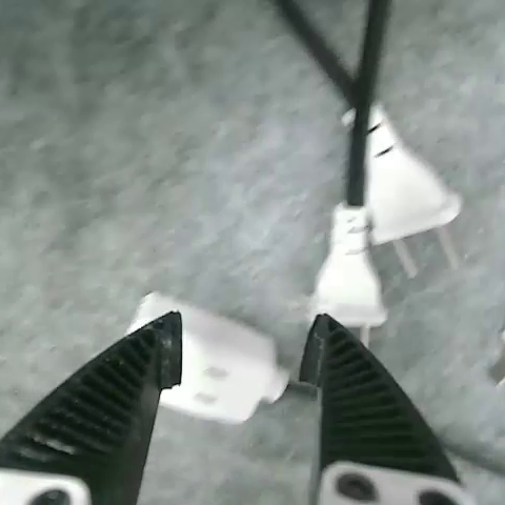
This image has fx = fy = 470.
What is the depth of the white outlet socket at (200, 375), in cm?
17.8
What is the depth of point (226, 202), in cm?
15.2
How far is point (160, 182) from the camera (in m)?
0.150
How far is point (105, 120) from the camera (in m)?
0.142
